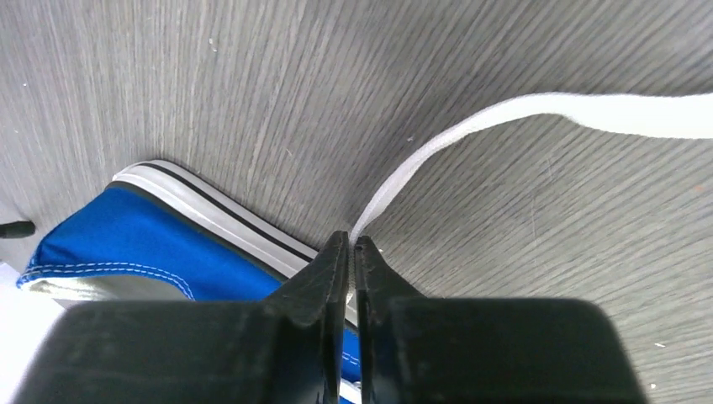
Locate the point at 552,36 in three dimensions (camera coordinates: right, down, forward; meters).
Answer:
(0.046, -0.040, 0.086)

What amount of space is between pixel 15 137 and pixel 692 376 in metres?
0.41

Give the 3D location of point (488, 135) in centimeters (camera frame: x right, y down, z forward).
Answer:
(3.8, -2.0, 10.7)

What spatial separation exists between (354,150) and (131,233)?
0.377 ft

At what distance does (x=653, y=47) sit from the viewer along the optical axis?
7.9 centimetres

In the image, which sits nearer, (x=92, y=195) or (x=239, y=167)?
(x=239, y=167)

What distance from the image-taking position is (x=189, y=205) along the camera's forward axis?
17.1 centimetres

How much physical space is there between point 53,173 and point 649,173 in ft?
1.18

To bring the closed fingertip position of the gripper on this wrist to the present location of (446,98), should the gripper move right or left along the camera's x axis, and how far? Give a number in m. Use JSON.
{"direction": "right", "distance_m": 0.029}

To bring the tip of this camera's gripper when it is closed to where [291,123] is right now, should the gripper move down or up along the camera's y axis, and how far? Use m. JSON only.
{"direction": "up", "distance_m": 0.047}

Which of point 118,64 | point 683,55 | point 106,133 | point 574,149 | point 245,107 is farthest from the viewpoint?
point 106,133

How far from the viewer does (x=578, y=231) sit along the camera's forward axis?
0.11m

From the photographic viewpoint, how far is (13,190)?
0.35 metres

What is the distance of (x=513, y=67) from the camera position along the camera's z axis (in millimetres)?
94

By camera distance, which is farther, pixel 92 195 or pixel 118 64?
pixel 92 195

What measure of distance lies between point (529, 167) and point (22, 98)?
29.7cm

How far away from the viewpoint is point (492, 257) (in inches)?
5.19

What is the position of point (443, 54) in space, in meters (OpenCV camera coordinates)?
(0.023, -0.041, 0.100)

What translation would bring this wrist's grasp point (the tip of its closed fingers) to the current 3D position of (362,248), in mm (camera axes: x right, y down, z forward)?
(5, -1, -25)

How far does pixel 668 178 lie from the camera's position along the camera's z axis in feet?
0.30

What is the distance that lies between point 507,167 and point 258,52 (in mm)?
92

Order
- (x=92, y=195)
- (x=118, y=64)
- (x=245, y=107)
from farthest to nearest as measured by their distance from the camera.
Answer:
(x=92, y=195) → (x=118, y=64) → (x=245, y=107)

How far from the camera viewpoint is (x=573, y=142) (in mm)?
97

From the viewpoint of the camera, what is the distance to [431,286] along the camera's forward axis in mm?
155

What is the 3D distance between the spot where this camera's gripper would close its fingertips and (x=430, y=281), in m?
0.04

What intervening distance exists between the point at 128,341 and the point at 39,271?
0.18m
